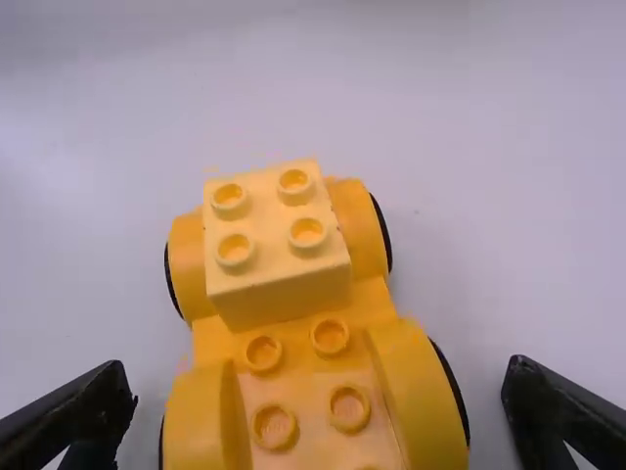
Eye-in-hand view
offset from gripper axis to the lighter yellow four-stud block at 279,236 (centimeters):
1 to the left, 4 up
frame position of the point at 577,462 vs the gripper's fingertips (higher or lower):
lower
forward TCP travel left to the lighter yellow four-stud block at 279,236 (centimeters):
1
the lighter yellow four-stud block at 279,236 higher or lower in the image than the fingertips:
higher
